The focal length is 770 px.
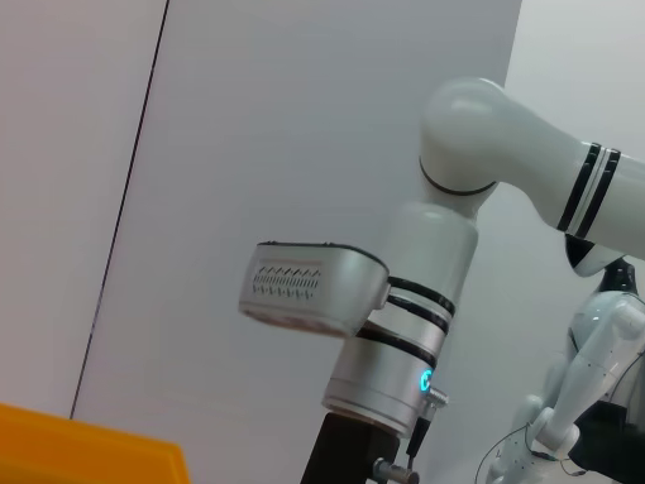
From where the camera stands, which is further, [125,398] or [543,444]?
[543,444]

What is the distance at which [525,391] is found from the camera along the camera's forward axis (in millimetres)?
2252

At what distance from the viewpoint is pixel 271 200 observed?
0.851 m

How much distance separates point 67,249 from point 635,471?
153.9 centimetres

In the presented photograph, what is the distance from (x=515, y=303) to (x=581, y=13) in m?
0.853

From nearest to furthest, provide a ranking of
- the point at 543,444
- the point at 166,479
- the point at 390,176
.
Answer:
the point at 166,479, the point at 390,176, the point at 543,444

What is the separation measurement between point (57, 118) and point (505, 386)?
1.816 metres

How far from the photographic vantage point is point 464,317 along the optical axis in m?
2.276

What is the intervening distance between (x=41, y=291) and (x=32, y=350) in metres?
0.059

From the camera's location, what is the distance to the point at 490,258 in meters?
2.284

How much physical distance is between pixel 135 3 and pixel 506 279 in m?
1.684

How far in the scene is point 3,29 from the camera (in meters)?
0.603

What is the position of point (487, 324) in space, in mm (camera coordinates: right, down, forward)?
(487, 243, 2271)

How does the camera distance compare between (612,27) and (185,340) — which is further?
(612,27)

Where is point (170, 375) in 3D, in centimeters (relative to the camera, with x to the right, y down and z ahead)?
(-16.7, 14.8, 84.5)

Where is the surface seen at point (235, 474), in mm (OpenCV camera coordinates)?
(-93, 250, 824)

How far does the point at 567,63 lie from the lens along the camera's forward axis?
7.348 feet

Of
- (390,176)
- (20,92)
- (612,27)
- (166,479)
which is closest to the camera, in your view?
(166,479)

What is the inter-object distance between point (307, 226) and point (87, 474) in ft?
1.253

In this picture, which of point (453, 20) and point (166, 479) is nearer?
point (166, 479)

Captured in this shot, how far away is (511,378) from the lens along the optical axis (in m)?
2.257

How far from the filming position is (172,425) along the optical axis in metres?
0.838

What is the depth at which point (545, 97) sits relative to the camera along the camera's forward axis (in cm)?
224.9
